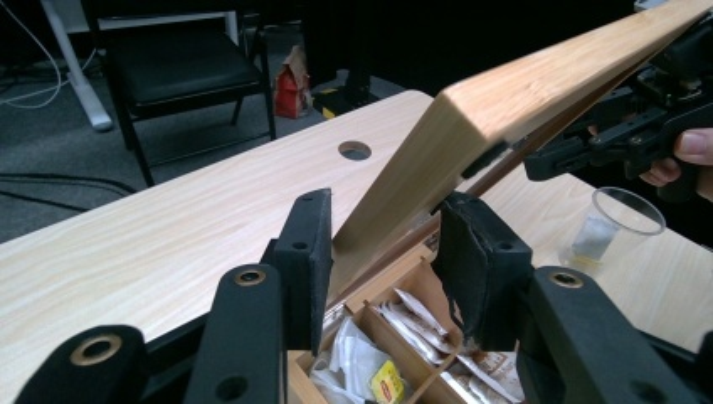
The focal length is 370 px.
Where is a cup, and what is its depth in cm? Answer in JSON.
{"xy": [623, 221], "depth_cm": 38.8}
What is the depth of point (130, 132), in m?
1.027
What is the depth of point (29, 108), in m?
1.503
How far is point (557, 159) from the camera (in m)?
0.257
